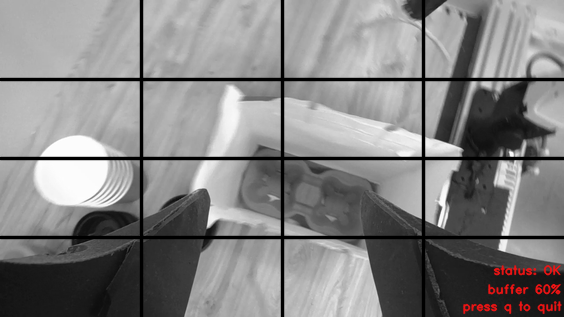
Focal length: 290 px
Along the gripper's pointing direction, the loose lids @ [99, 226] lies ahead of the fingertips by 125 mm.
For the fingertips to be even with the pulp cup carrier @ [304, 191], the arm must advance 180 mm.
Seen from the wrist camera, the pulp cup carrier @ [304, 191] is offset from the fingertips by 30 mm right.
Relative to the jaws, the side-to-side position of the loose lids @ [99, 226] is 296 mm left.
